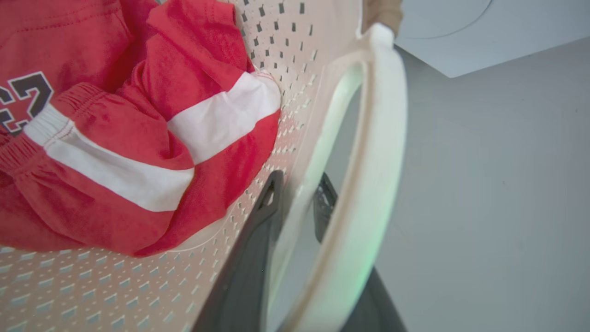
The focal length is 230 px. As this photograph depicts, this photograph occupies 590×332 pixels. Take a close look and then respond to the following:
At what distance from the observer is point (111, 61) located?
0.554 ft

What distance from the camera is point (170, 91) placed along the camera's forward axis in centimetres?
17.4
